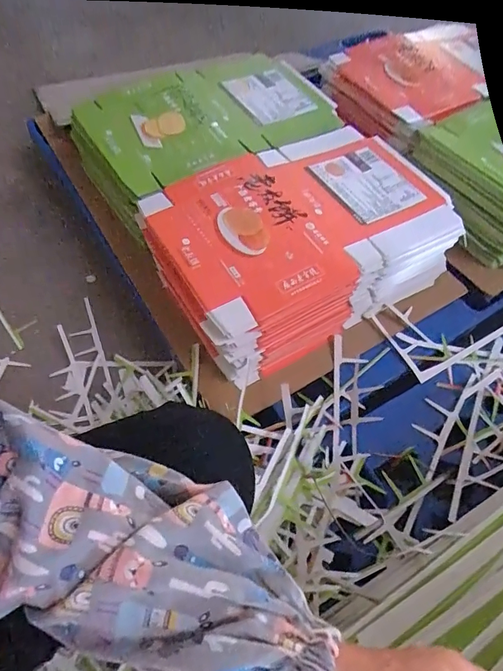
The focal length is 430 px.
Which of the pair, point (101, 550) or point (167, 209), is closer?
point (101, 550)

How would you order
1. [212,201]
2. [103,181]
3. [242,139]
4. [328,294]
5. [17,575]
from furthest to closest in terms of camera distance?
[103,181]
[242,139]
[212,201]
[328,294]
[17,575]

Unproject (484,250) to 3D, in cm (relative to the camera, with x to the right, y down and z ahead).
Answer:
(45.0, -16.4, 82.7)

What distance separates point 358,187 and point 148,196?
339mm

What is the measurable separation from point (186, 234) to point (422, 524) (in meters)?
0.53

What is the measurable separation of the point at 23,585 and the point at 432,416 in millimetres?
619

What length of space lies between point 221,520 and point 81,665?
452 mm

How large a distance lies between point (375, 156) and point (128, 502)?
0.71 m

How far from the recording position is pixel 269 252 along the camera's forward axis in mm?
615

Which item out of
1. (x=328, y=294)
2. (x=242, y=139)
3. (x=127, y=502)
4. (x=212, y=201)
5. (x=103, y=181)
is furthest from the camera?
(x=103, y=181)

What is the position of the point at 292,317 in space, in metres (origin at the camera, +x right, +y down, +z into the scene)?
(0.058, -0.026, 0.608)

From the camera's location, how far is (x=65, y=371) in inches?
33.39

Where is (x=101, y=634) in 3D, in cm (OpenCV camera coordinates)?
(-8.2, 16.2, 23.3)

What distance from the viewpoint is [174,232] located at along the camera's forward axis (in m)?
0.67

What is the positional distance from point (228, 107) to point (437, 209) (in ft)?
1.28

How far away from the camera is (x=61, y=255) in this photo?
3.270ft

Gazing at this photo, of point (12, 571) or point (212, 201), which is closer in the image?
point (12, 571)

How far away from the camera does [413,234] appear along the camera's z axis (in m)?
0.66

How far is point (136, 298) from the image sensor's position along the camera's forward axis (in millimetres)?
1051

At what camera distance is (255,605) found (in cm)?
23.0

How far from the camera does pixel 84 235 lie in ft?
3.27

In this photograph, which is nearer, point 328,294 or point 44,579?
point 44,579

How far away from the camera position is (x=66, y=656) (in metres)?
0.54
